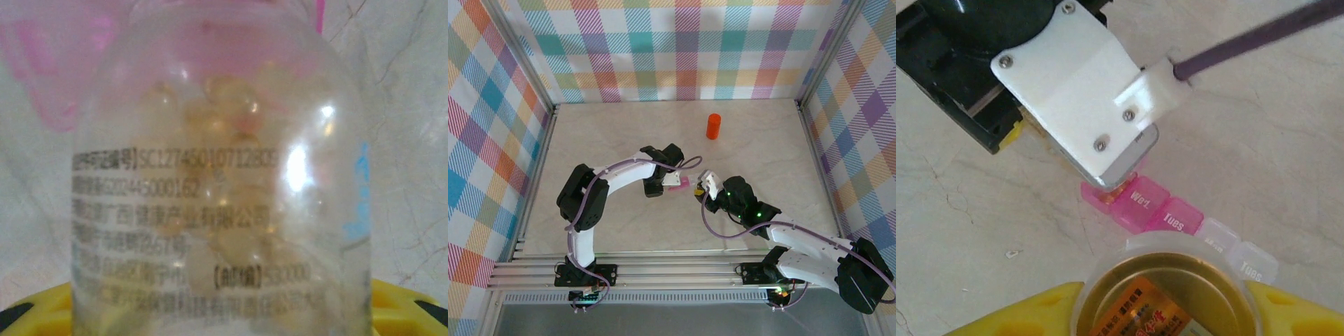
distance gripper fingertips→the open jar at (1166, 319)?

About 0.026 metres.

From the wrist camera view, how far is the pill box at (1154, 207) from the fingertips?

About 0.157 metres.

